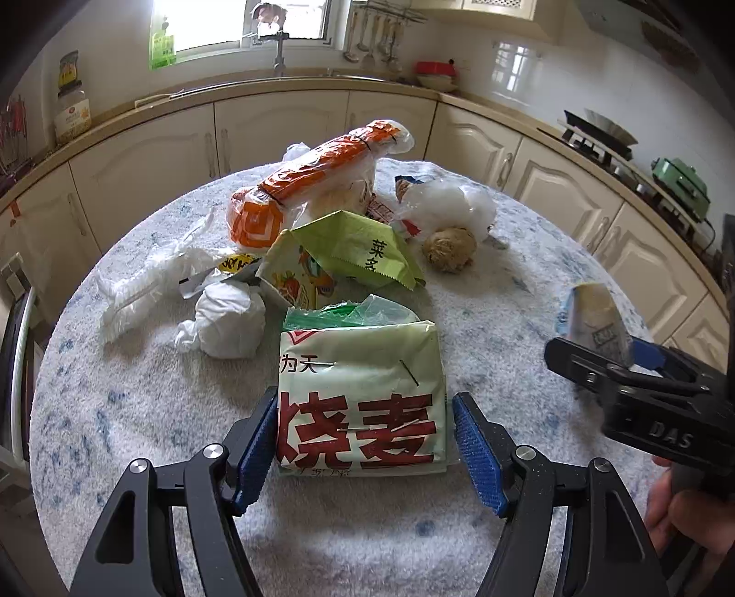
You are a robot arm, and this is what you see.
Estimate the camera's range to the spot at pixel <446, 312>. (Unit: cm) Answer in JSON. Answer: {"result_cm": 20.7}
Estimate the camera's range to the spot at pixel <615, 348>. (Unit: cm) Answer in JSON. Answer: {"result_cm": 12.3}
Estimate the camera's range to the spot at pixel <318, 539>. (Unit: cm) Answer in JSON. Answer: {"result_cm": 10.2}
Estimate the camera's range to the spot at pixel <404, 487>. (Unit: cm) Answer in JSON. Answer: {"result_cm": 12.4}
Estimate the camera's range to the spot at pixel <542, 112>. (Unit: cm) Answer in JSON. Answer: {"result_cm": 100.3}
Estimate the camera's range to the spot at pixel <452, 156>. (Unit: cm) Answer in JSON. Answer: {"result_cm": 102.9}
